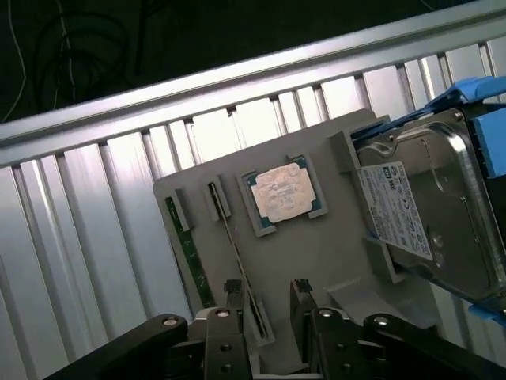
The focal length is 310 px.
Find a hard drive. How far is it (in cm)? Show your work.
Position in the image: (424, 178)
Edge pixels: (418, 119), (454, 293)
Size in the image = √((454 - 418)² + (293 - 119)²) = 178 px
True size ≈ 9.7 cm
Depth = focal length · true size / size in the image = 310 · 9.7 / 178 = 16.9 cm
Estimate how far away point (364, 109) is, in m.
0.28
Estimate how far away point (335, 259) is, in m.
0.28
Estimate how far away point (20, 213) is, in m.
0.28
